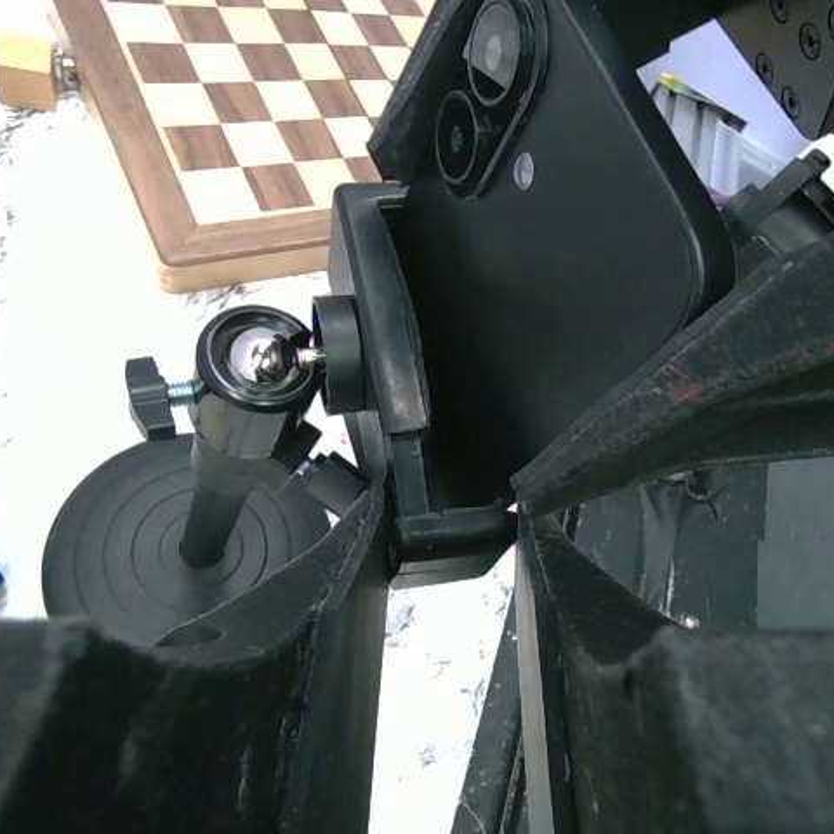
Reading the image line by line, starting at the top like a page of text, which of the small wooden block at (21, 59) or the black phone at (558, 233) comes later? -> the black phone
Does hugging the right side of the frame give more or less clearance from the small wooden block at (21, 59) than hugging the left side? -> more
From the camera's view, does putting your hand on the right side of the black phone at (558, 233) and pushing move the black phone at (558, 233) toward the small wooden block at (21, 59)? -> yes
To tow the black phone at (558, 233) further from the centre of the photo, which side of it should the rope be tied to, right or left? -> right
